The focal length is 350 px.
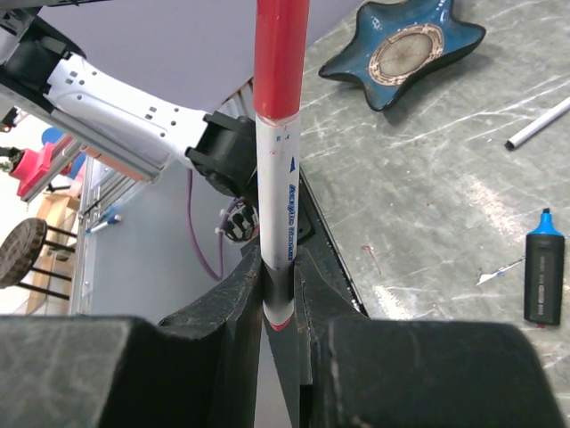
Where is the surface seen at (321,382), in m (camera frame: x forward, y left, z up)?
(0.043, -0.004, -0.021)

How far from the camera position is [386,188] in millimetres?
421

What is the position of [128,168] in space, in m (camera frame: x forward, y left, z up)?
(0.728, 0.341, 0.092)

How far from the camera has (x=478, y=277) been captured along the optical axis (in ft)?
1.063

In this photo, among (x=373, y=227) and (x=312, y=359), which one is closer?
(x=312, y=359)

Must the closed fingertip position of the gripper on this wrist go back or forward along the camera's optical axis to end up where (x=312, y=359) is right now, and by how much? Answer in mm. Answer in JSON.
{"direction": "back", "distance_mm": 102}

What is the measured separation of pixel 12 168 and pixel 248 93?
934 mm

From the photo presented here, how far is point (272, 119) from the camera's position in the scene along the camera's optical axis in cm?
9.1

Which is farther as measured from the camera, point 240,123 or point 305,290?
point 240,123

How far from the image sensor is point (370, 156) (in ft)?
1.487

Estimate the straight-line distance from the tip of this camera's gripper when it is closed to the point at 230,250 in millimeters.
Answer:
388

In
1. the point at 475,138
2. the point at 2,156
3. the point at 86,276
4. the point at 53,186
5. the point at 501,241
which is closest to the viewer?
the point at 501,241

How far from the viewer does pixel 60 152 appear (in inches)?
45.52

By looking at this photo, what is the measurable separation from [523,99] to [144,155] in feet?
2.191

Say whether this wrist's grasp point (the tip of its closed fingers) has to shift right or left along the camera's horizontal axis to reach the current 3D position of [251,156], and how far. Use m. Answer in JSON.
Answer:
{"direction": "left", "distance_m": 0.042}

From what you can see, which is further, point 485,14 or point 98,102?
point 485,14

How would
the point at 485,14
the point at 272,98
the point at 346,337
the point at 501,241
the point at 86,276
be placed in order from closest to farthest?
the point at 346,337 → the point at 272,98 → the point at 501,241 → the point at 485,14 → the point at 86,276

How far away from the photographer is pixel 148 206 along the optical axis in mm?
723

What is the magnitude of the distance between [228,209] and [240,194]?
0.126 m

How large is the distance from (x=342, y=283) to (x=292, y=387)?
0.124 m

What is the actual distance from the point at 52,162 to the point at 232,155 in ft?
3.443

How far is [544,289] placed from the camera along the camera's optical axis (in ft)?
0.921

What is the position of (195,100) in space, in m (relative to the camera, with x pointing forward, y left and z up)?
(0.697, 0.192, 0.223)

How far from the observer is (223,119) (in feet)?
1.326

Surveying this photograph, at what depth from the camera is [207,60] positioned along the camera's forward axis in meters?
0.641

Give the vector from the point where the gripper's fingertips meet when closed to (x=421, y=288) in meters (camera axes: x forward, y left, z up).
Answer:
(0.200, -0.136, -0.058)

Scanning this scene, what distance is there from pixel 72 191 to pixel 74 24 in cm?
193.5
